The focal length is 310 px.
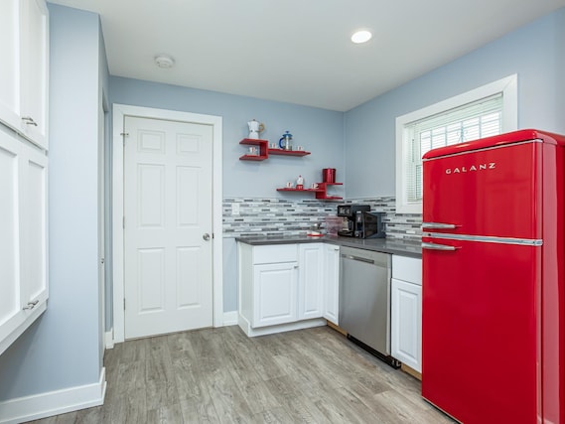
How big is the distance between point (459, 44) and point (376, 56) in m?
0.58

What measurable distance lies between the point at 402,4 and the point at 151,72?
210 centimetres

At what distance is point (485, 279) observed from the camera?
5.26 feet

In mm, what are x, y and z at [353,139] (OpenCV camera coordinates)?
(844, -870, 3758)

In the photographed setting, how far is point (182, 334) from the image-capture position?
3.05 meters

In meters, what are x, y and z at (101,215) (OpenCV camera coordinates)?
(-1.28, 0.03, 2.20)

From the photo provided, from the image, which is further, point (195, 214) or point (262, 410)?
point (195, 214)

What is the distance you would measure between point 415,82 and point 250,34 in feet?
5.38

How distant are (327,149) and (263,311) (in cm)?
205

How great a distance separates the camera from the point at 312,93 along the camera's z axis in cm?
330

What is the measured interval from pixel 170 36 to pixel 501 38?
7.73ft

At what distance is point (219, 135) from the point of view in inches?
127

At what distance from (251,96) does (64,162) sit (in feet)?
6.73

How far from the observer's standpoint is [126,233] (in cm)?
292

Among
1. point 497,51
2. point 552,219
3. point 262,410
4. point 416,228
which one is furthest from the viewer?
point 416,228

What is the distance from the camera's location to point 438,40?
2272 millimetres

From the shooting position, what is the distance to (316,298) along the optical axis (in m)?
3.13

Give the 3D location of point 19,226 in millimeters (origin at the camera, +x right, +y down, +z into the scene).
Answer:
(-1203, 68, 1411)

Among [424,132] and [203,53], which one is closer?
[203,53]

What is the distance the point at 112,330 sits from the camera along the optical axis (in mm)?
2804

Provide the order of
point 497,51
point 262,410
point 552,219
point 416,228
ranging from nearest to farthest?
point 552,219
point 262,410
point 497,51
point 416,228

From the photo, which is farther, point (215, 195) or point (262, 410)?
point (215, 195)

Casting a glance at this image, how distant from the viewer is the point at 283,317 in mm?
2981
